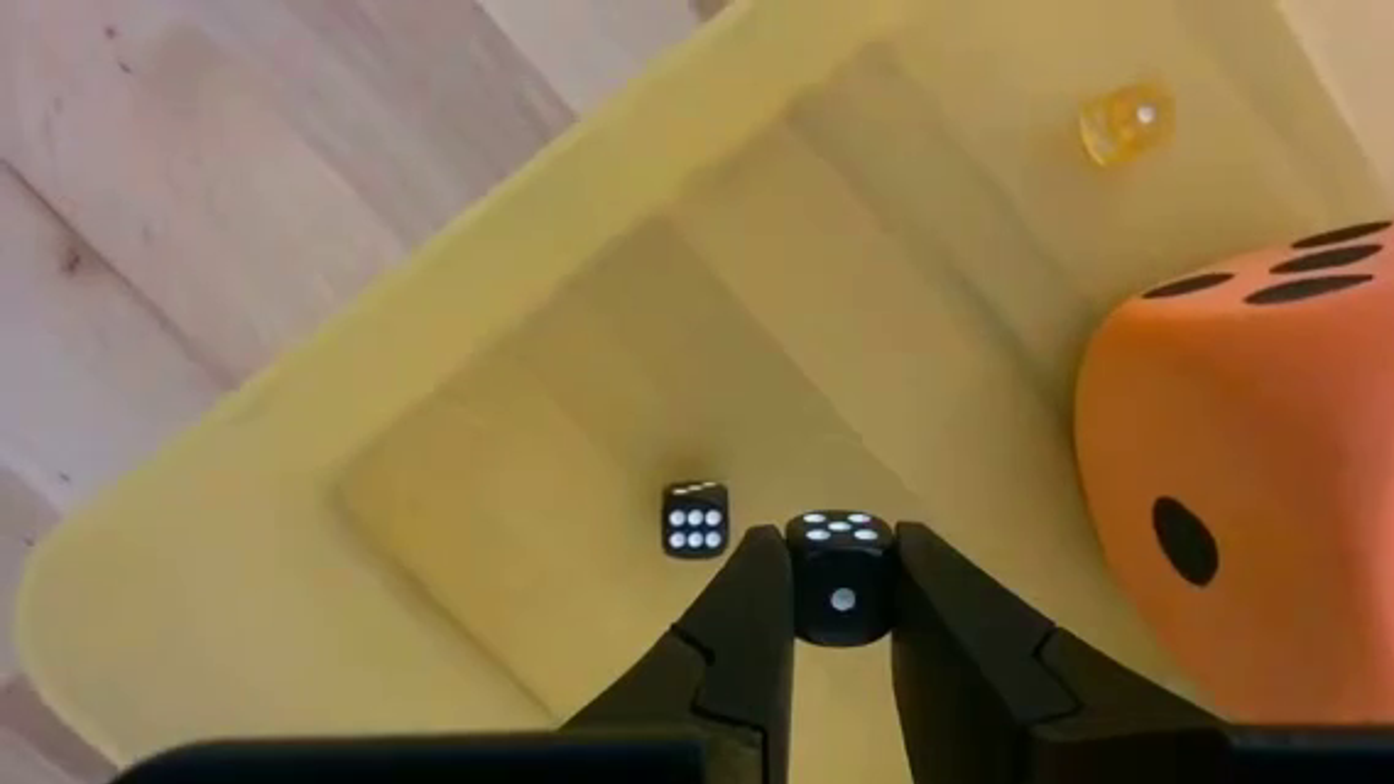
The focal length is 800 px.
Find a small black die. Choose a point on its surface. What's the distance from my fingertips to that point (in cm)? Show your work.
Where the fingertips would meet: at (858, 572), depth ≈ 10.9 cm
Small black die: at (694, 513), depth ≈ 16.8 cm
Forward = object depth - fingertip depth = 16.8 - 10.9 = 5.9 cm
Right of the fingertips ≈ -2.9 cm
Down from the fingertips ≈ -0.2 cm
Distance = √(forward² + right² + down²) = √(5.9² + (-2.9)² + (-0.2)²) = 6.6 cm
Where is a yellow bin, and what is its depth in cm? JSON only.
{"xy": [775, 292], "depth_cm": 17.3}
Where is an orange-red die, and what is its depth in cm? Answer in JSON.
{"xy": [1326, 383], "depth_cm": 11.2}
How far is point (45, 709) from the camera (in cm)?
17.1
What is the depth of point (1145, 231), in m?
0.180
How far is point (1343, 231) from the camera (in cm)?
16.1
